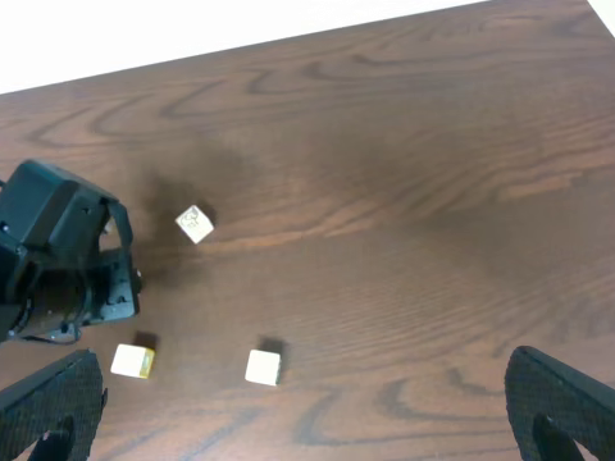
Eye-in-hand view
is pixel (584, 18) closer than 40 cm to the camera

no

Say whether pixel (452, 160) sits closer to the lens than pixel (386, 383) does.

no

Estimate depth: pixel (224, 366).

~46.2 cm

Which is farther from the spot the photo was taken from, pixel (423, 299) or pixel (400, 65)?

pixel (400, 65)

Say how far pixel (423, 299) is from pixel (584, 18).

~53.6 cm

Check: pixel (478, 284) nearer than 90 cm to camera?

yes

Could you tell me how far apart pixel (452, 160) and pixel (224, 366) really are?

~38.9 cm

